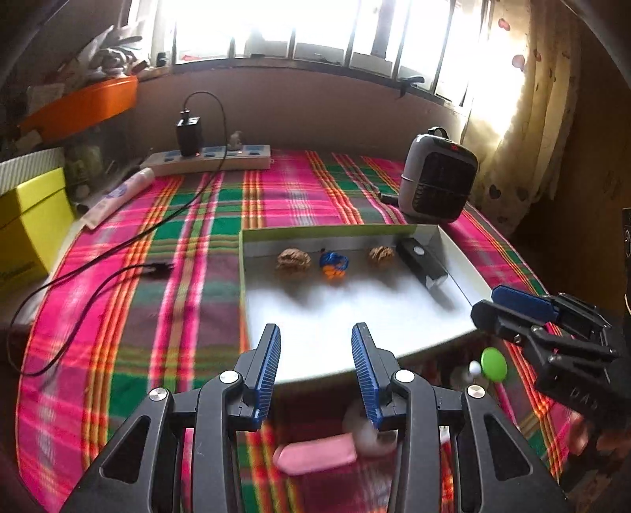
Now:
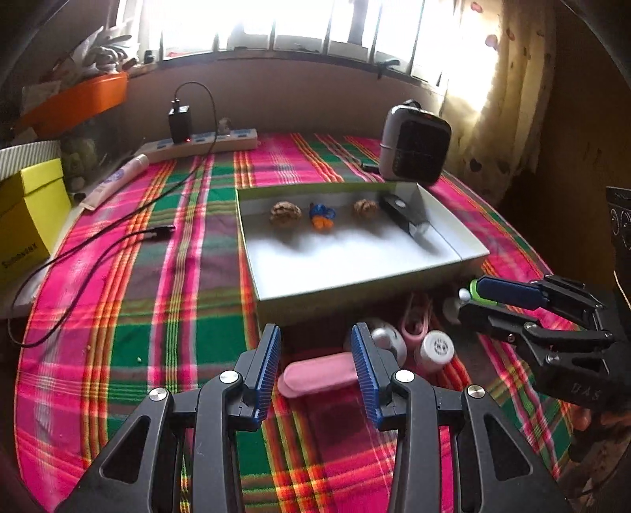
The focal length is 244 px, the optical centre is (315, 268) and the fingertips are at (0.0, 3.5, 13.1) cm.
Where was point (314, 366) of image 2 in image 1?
[311, 449]
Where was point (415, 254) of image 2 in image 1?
[430, 312]
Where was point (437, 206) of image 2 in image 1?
[457, 254]
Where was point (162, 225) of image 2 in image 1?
[161, 261]
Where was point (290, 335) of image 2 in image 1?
[290, 414]
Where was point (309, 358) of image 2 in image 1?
[307, 440]
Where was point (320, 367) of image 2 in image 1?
[317, 449]
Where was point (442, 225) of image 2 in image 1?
[461, 276]
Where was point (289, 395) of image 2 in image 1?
[284, 471]
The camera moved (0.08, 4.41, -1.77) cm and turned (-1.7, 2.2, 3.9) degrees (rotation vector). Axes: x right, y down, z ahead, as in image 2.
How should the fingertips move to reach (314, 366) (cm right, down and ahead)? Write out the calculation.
Same point in image 1: (311, 449)
Lens distortion: too large to triangulate
Estimated depth ≈ 13.1 cm
Right of the camera ≈ 0.0 cm
Down from the camera ≈ 5.6 cm
From the fingertips = (right, down, depth) − fingertips = (0.0, 5.6, 13.1) − (0.0, 3.5, 13.1) = (0.0, 2.1, 0.0) cm
Is that point where the fingertips would close? no
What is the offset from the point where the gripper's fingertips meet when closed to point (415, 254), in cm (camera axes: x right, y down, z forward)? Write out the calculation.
Same point in image 1: (430, 312)
Lens distortion: too large to triangulate
Estimated depth ≈ 24.8 cm
Right of the camera ≈ 10.8 cm
Down from the camera ≈ -1.5 cm
From the fingertips = (right, down, depth) − fingertips = (10.8, -1.5, 24.8) − (0.0, 3.5, 13.1) = (10.8, -5.0, 11.7) cm
Is that point where the fingertips would close? no
